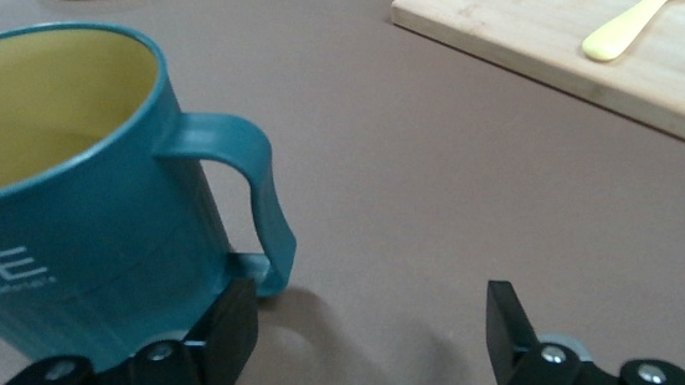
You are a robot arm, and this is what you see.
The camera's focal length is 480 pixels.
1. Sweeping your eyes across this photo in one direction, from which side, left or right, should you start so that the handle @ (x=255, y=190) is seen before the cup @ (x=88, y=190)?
Right
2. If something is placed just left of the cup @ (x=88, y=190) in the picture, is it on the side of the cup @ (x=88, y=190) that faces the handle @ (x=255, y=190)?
No
